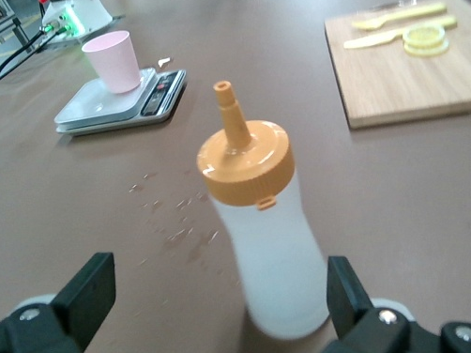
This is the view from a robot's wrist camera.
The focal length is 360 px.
Looking at the picture, what's the actual width of the pink cup? -> 6 cm wide.
From end to end, how long is the pink cup? -> around 10 cm
Which one's nearer, the small steel kitchen scale or the bottle? -> The bottle is nearer the lens.
